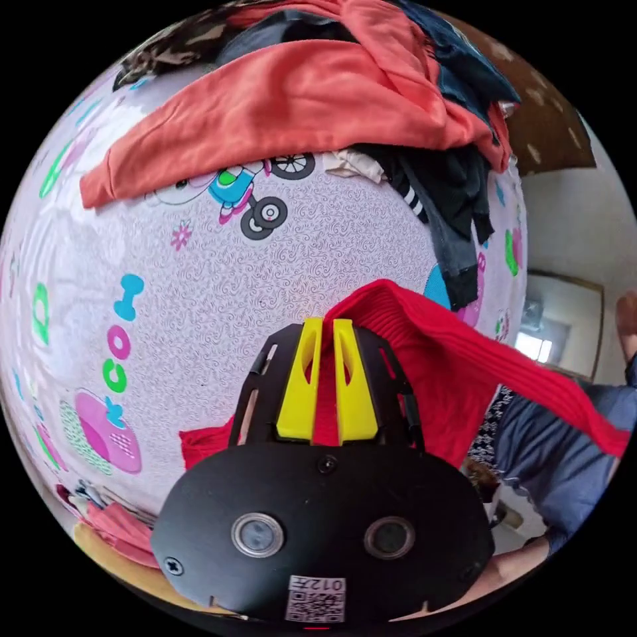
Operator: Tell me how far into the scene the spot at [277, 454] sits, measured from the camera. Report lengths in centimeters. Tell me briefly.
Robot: Roughly 4.9 cm.
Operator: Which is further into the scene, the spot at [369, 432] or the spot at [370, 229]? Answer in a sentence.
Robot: The farther one is the spot at [370, 229].
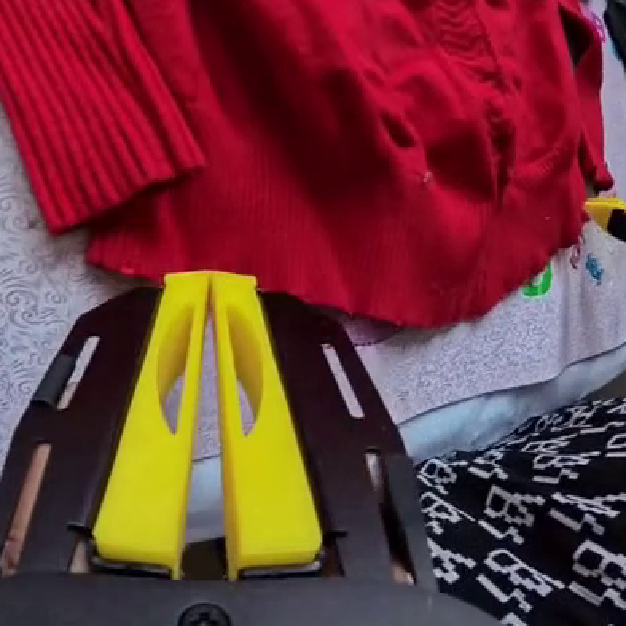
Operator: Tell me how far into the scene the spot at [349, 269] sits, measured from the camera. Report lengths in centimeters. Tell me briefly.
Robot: Roughly 24.4 cm.
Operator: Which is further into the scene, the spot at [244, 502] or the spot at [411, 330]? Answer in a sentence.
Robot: The farther one is the spot at [411, 330].
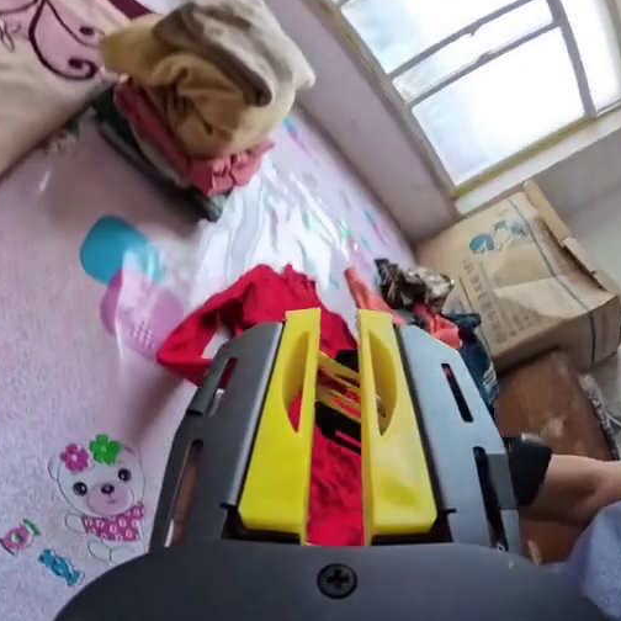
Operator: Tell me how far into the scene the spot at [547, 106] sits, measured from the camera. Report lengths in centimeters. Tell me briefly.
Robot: Roughly 201.3 cm.
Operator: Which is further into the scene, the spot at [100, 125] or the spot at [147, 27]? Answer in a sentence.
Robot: The farther one is the spot at [100, 125].
